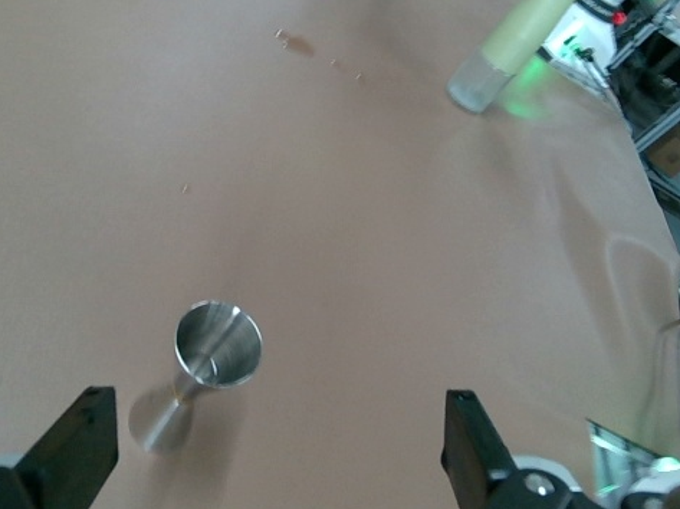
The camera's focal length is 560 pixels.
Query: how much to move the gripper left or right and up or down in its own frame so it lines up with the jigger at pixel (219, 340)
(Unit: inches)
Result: left by 1.8 and down by 1.5
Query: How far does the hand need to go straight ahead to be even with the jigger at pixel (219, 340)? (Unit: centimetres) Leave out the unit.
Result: 15.0
